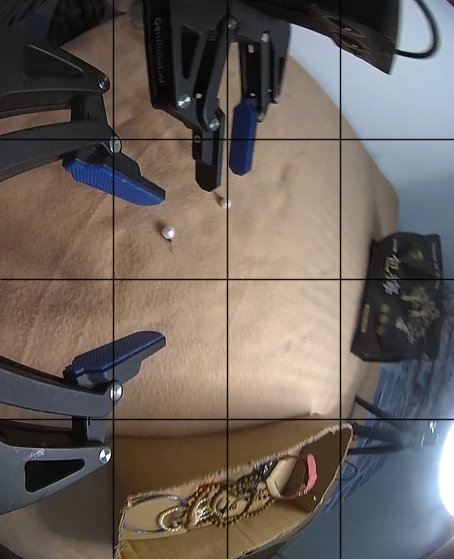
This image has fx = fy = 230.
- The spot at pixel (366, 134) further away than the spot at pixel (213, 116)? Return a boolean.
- True
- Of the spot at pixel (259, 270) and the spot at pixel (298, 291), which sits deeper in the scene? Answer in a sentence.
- Looking at the spot at pixel (259, 270) and the spot at pixel (298, 291), the one further back is the spot at pixel (298, 291).
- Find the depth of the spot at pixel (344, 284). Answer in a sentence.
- Relative to the camera, the spot at pixel (344, 284) sits at a depth of 12 inches.
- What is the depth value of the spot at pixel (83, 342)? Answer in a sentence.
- The camera is separated from the spot at pixel (83, 342) by 5 inches.
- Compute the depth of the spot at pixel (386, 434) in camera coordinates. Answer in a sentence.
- The estimated depth of the spot at pixel (386, 434) from the camera is 9 inches.
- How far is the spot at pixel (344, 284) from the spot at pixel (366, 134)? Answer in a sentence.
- The estimated distance from the spot at pixel (366, 134) to the spot at pixel (344, 284) is 16 inches.
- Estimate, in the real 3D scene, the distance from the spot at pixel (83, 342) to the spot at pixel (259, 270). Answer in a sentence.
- A string stretched from the spot at pixel (83, 342) to the spot at pixel (259, 270) would measure 6 inches.
